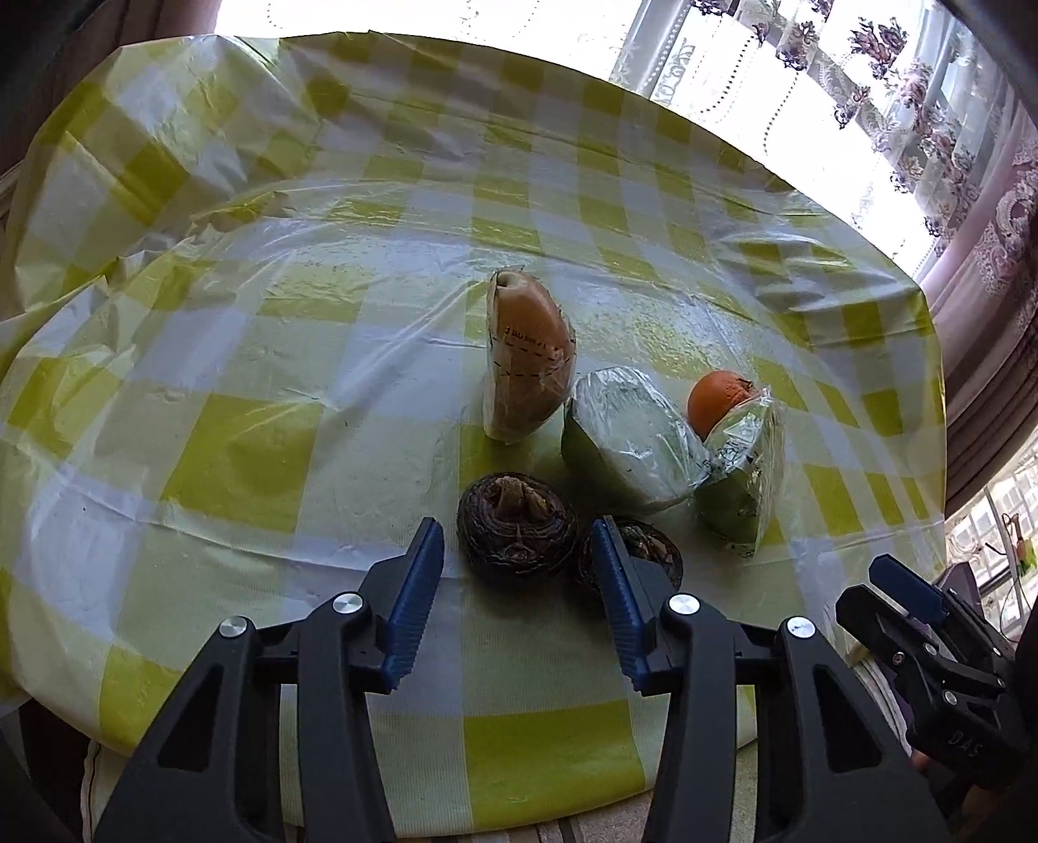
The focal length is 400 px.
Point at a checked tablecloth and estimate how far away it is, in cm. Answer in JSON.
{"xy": [259, 363], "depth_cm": 15.1}
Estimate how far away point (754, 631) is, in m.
0.070
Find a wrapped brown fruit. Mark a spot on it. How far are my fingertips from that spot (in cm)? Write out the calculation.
Where the fingertips would meet: at (520, 535), depth ≈ 13.1 cm
Wrapped brown fruit: at (529, 363), depth ≈ 12.6 cm
Forward = object depth − fingertip depth = 12.6 − 13.1 = -0.5 cm
Right of the fingertips ≈ 0.3 cm
Down from the fingertips ≈ -5.6 cm
Straight-line distance = √(forward² + right² + down²) = √((-0.5)² + 0.3² + (-5.6)²) = 5.6 cm
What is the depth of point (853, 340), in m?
0.351
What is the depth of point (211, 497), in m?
0.109
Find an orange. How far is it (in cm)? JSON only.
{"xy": [717, 399], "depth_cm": 18.5}
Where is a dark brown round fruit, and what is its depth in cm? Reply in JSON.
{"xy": [516, 528], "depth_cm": 12.0}
